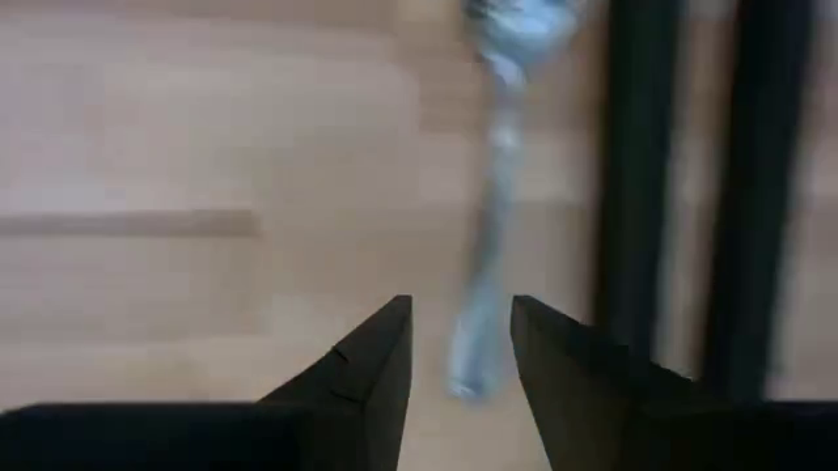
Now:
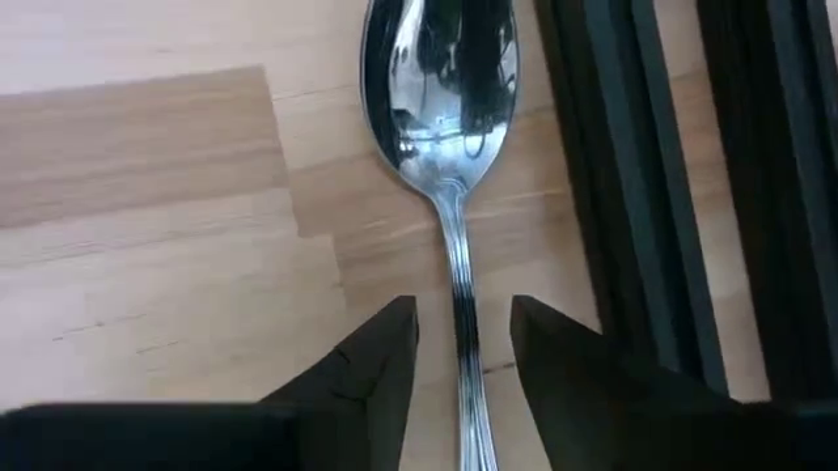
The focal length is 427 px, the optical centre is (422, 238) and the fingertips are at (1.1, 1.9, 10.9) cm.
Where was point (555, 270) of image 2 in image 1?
[581, 147]
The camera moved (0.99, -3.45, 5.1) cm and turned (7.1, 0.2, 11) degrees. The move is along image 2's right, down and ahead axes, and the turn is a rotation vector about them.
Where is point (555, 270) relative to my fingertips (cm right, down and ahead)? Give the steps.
Match in image 1: (581, 147)
Lens distortion: small
Without the rotation = (581, 147) rotated by (-7.1, -0.2, -11) degrees = (561, 173)
Parallax in y = 173 - 270 = -97 px
Pixels from centre = 173 - 238 = -65 px
Depth = (focal length · move down - pixels from centre · move ahead) / parallax = (427 · (-3.45) - (-65) · 5.1) / (-97) = (-1473.15 - (-331.5)) / (-97) = -1141.65 / (-97) = 11.8 cm
Right of the camera = (x - centre x) · depth / focal length = (555 - 422) · 11.8 / 427 = 3.7 cm
Down from the camera = (y - centre y) · depth / focal length = (270 - 238) · 11.8 / 427 = 0.9 cm
From the fingertips = (right, down, depth) - fingertips = (3.7, 0.9, 11.8) - (1.1, 1.9, 10.9) = (2.6, -1.0, 0.9) cm
Between the fingers? maybe
